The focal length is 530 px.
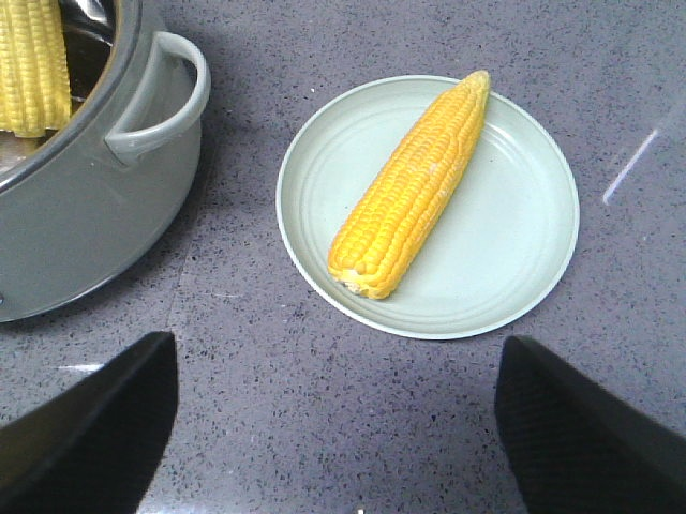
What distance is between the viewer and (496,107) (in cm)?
38.3

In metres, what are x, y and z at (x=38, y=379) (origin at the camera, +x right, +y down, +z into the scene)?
(-0.185, 0.085, 0.328)

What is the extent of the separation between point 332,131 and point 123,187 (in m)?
0.155

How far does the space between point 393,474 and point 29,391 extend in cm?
22.2

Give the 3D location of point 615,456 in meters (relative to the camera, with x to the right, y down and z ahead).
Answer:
(0.038, 0.030, 0.075)

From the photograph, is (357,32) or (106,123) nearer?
(106,123)

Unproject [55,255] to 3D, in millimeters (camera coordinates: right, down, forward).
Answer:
(-149, 8, 279)

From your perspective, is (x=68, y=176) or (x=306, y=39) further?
(x=306, y=39)

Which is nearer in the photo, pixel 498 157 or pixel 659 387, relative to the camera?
pixel 659 387

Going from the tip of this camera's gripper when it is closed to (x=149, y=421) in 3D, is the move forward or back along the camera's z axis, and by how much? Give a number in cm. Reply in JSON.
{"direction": "back", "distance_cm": 2.4}

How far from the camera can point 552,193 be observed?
0.354 metres

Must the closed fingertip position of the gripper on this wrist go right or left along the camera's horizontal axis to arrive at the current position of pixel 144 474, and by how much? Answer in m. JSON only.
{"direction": "left", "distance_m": 0.036}

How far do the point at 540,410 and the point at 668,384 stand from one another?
28.6 cm

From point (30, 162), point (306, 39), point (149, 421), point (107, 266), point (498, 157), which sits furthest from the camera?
point (306, 39)

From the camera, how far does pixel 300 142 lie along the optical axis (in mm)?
370

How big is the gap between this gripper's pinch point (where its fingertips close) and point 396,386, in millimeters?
215

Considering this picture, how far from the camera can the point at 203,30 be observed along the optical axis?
0.450 metres

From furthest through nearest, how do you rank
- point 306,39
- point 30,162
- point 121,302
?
point 306,39 > point 121,302 > point 30,162

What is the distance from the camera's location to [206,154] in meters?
0.398

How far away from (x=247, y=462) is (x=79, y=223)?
0.527ft

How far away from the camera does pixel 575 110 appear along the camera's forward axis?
412mm

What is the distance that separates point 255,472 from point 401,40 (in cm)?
34.3

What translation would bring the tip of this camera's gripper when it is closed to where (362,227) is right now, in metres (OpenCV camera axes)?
(0.011, -0.038, 0.192)

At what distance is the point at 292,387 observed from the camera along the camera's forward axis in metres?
0.325

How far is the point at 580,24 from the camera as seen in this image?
45.1 centimetres

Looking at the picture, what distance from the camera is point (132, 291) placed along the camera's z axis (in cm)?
35.2

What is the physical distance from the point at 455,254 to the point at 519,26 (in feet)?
0.736
